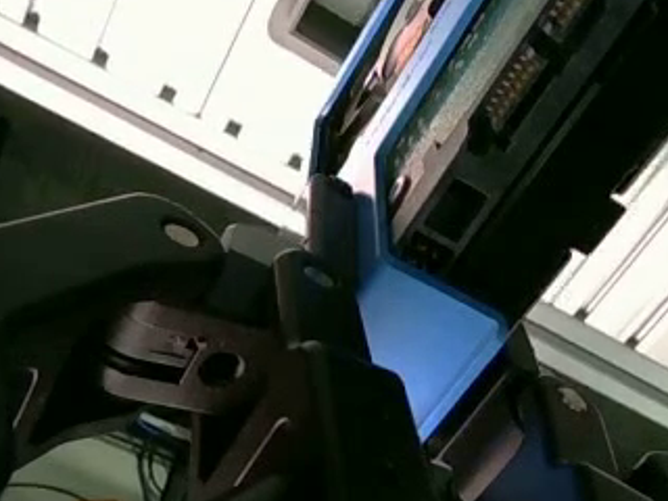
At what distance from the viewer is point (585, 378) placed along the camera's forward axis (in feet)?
1.724

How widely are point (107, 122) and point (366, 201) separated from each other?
351mm

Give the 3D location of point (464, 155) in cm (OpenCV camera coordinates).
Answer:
(2.0, -1.4, 12.6)

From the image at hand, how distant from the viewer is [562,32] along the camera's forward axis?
4.61 inches

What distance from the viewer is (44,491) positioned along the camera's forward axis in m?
1.479

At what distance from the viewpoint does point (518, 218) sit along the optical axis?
5.01 inches

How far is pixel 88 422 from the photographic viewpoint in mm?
105

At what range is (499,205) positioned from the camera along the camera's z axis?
0.127m

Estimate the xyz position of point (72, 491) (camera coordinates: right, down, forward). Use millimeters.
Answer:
(-479, 441, 1474)

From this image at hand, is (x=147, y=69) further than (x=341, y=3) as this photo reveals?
Yes

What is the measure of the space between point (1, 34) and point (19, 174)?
98.6 cm

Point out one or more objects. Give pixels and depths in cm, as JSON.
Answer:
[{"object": "disk", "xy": [545, 5], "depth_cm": 11.8}]

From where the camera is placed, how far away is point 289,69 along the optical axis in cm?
45.6

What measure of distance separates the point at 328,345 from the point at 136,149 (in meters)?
0.391

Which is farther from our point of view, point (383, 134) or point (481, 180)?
point (383, 134)

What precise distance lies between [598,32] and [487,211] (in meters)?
0.030

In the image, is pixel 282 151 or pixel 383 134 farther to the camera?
pixel 282 151

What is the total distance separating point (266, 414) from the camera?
0.099 metres
